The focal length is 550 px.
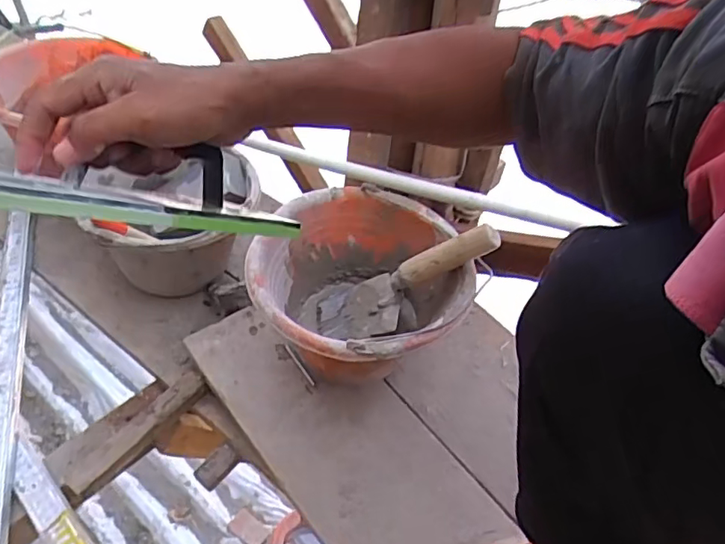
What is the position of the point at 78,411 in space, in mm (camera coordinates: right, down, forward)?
(-1184, 580, 2308)

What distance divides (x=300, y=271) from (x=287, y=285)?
0.130ft

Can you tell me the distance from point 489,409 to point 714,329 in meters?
0.554

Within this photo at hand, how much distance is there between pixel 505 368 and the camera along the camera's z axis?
0.752 m

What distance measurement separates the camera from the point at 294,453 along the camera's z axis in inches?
25.83

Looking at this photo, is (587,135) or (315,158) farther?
(315,158)

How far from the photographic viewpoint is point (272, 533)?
6.985ft

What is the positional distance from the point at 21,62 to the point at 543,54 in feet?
2.918

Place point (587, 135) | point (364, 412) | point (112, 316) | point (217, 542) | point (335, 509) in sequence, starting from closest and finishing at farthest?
point (587, 135), point (335, 509), point (364, 412), point (112, 316), point (217, 542)

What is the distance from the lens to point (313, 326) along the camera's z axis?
2.494 feet

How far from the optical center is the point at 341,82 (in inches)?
16.06

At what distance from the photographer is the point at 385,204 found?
723 mm

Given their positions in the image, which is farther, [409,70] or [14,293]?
[14,293]

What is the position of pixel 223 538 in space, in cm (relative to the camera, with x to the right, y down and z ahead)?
(-54.6, 104.9, 218.2)

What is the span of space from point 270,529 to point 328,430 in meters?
1.814

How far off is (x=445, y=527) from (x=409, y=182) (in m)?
0.467

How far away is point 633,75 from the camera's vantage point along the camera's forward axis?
293 mm

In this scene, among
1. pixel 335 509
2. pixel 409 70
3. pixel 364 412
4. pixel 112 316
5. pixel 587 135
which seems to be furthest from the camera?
pixel 112 316

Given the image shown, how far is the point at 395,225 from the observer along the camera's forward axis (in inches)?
28.93

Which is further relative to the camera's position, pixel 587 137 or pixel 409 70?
pixel 409 70

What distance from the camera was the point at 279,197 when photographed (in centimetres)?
106.7

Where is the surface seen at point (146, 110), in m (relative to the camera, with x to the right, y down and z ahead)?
(-0.137, -0.102, 0.352)

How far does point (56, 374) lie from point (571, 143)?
249.1 centimetres
